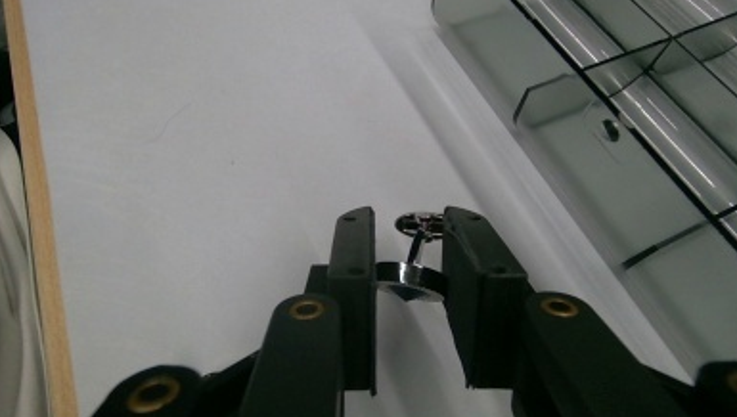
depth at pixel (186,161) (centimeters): 14.7
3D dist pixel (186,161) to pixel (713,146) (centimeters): 18.7
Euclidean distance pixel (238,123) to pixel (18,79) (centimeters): 9.1
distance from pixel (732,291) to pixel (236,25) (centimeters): 18.8
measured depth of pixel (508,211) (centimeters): 14.0
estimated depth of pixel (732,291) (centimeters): 9.0
